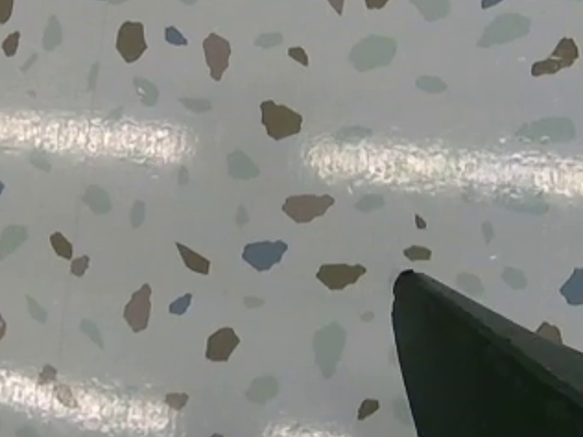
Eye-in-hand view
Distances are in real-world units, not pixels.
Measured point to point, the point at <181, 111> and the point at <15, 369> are 5.4 inches apart.
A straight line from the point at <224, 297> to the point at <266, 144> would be 2.6 inches long.
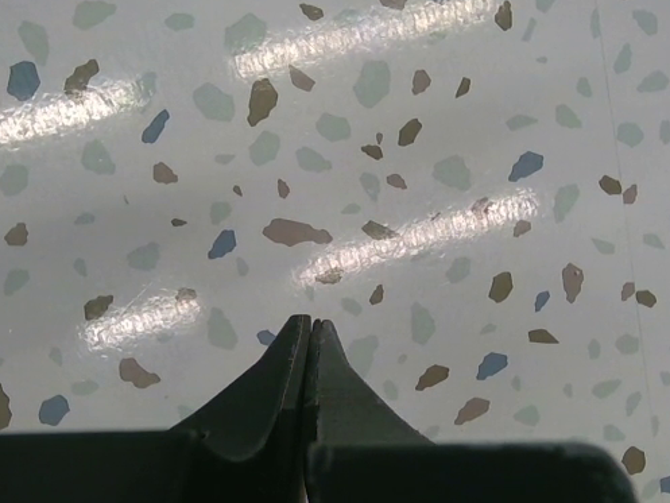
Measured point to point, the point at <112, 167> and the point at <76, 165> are 0.6 inches apart.
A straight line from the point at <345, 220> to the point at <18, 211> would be 5.5 inches long.
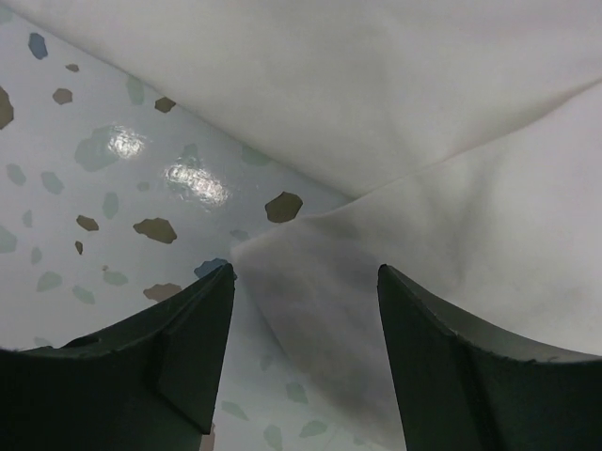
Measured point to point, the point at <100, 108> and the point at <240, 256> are 3.3 inches apart.
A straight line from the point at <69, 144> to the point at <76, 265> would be 2.1 inches long.
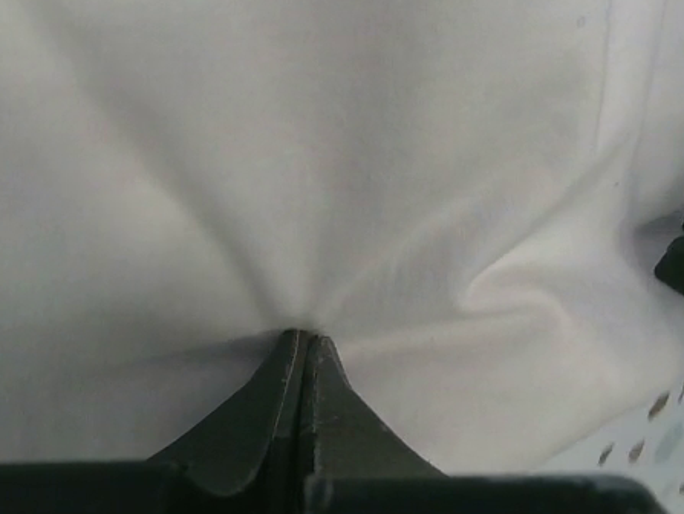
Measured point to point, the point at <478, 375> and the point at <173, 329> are 3.7 inches apart.
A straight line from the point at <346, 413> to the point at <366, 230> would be 2.7 inches long.
